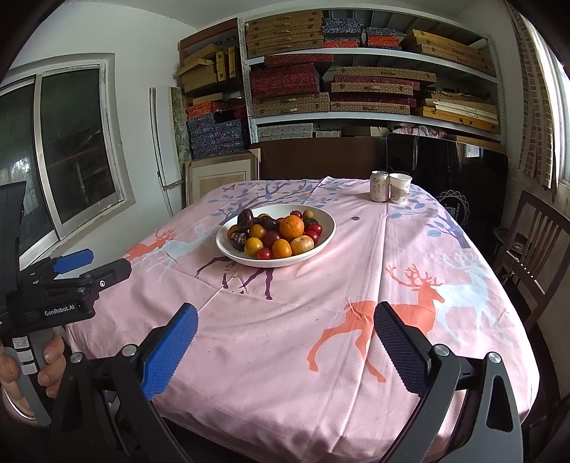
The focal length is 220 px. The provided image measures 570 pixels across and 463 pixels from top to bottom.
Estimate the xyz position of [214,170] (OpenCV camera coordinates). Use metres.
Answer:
(-0.540, -0.545, 1.537)

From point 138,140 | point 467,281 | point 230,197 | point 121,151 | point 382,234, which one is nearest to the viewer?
point 467,281

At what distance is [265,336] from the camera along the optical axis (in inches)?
10.47

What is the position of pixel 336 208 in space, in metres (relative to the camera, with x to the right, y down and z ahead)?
(0.144, -0.098, 0.616)

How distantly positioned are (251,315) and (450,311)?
0.299 m

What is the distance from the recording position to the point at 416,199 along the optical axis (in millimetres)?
608

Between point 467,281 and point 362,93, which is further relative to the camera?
point 362,93

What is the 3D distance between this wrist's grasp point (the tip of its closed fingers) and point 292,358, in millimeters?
140

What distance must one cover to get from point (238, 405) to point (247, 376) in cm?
3.9

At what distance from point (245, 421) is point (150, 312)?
247 mm

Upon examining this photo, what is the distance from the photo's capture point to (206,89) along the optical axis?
4.615 ft

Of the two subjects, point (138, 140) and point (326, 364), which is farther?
point (138, 140)

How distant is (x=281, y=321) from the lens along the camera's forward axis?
0.944 feet

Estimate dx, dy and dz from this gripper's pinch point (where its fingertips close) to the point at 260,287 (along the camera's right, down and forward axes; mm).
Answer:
(-45, 37, 229)

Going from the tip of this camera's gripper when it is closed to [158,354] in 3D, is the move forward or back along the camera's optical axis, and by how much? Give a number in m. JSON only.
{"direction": "back", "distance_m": 0.061}

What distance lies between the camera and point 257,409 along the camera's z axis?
168 millimetres

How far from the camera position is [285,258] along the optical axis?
0.362m

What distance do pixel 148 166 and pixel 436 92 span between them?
215.7 centimetres

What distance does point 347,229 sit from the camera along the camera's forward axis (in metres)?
0.504

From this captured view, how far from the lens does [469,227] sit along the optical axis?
111.6 centimetres

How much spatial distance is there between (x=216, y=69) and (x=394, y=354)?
6.384 ft

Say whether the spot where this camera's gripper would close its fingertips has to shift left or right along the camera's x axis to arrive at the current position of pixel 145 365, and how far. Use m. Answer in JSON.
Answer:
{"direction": "left", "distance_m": 0.053}

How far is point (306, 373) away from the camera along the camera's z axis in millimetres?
208

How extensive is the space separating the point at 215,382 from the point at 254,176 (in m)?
1.428

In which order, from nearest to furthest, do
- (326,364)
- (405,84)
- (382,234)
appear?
(326,364), (382,234), (405,84)

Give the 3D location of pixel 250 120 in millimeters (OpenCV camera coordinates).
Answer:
(-255, -874, 1377)

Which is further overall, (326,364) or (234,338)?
(234,338)
